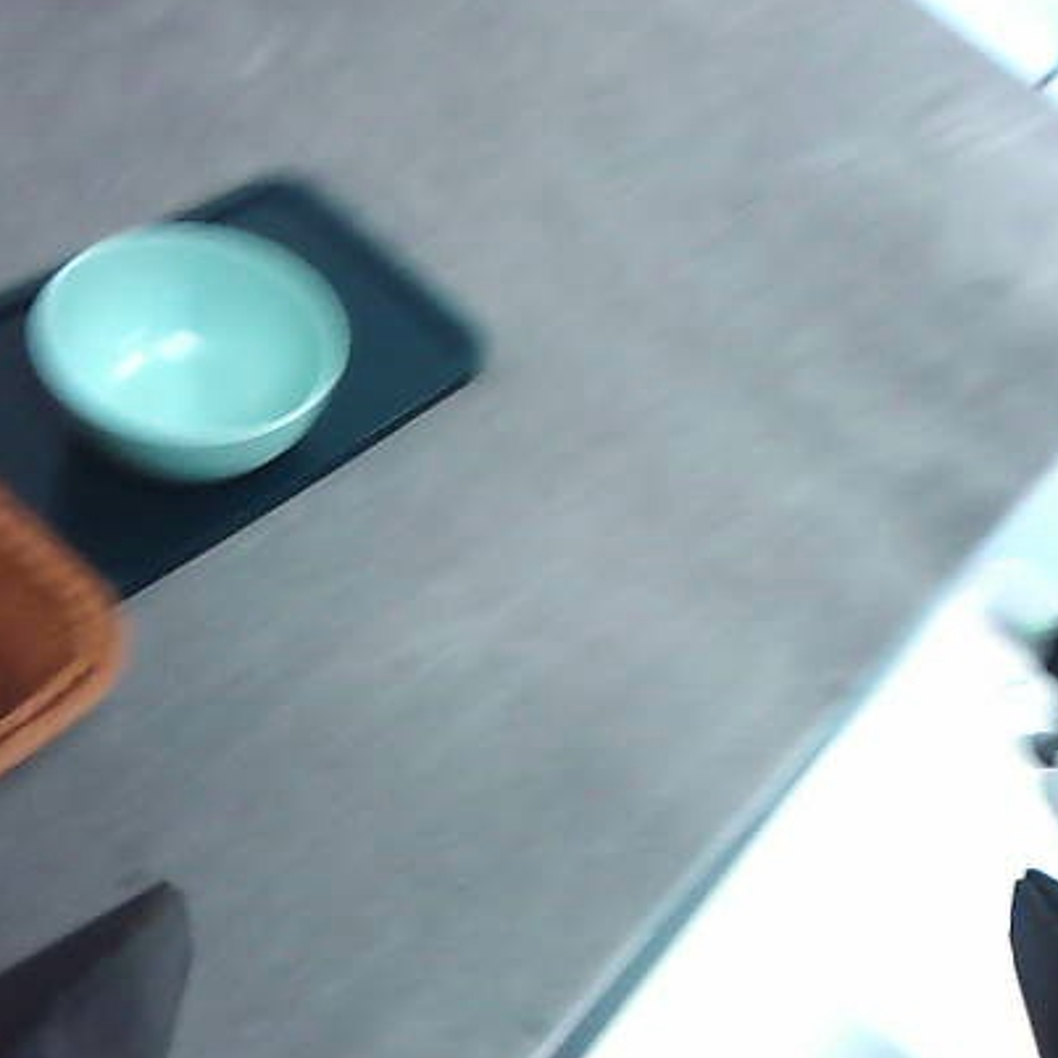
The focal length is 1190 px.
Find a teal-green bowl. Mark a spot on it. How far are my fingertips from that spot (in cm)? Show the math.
Where the fingertips would meet: at (613, 908), depth ≈ 12.3 cm
Teal-green bowl: at (190, 343), depth ≈ 56.4 cm
Ahead = object depth − fingertip depth = 56.4 − 12.3 = 44.1 cm
Right of the fingertips ≈ -19.5 cm
Down from the fingertips ≈ -16.1 cm
Distance = √(ahead² + right² + down²) = √(44.1² + (-19.5)² + (-16.1)²) = 50.8 cm
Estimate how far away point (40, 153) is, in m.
0.633
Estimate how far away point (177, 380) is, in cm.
56.1
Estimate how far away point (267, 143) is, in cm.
68.7
